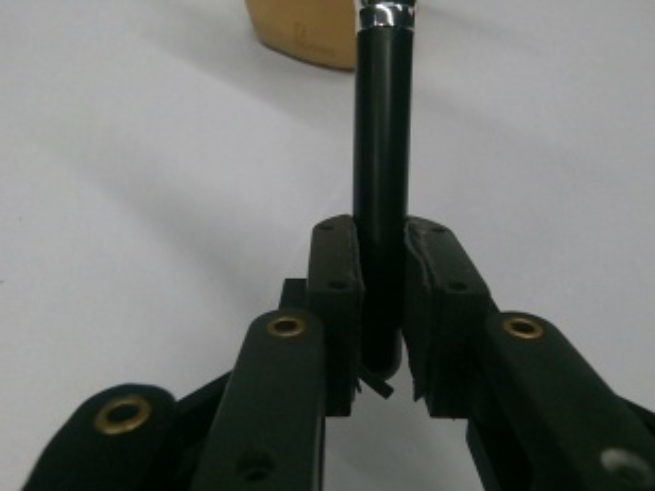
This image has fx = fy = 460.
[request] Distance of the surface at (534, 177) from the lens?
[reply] 17.7 cm
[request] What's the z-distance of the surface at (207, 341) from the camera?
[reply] 13.2 cm
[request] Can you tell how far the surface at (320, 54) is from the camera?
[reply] 21.1 cm
